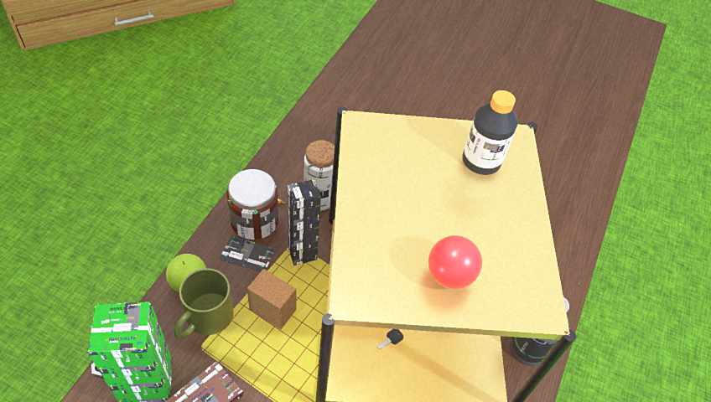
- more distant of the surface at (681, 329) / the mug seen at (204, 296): The surface at (681, 329).
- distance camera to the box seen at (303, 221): 1.05 meters.
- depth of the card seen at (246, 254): 1.16 meters.
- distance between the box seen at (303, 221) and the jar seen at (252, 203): 0.11 meters.
